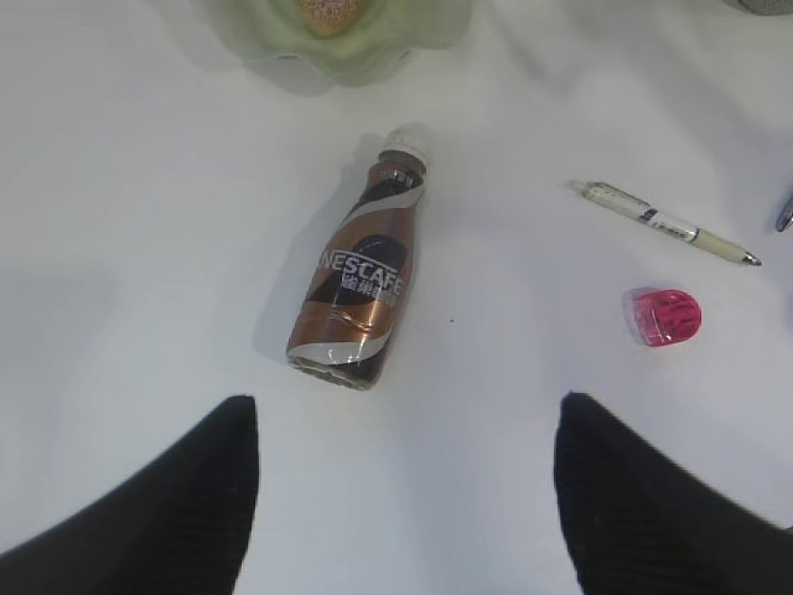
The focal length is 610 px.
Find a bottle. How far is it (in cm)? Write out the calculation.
Pixel: (353, 306)
Opposite edges: (333, 238), (411, 266)
Size in the image = sqrt((411 - 333)**2 + (266 - 238)**2) = 83 px
Real size ~ 5.0 cm
Depth = focal length * real size / size in the image = 610 * 5.0 / 83 = 36.7 cm
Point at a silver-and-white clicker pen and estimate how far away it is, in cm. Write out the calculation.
Pixel: (604, 195)
Opposite edges: (576, 182), (759, 265)
Size in the image = sqrt((759 - 576)**2 + (265 - 182)**2) = 201 px
Real size ~ 14.5 cm
Depth = focal length * real size / size in the image = 610 * 14.5 / 201 = 44.0 cm
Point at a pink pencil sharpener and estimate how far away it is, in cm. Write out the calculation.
Pixel: (667, 315)
Opposite edges: (667, 290), (667, 345)
Size in the image = 345 - 290 = 55 px
Real size ~ 3.8 cm
Depth = focal length * real size / size in the image = 610 * 3.8 / 55 = 42.1 cm
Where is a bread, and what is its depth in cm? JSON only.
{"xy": [326, 19], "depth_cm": 40.7}
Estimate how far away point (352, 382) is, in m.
0.35
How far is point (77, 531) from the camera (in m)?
0.07
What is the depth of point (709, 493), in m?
0.08
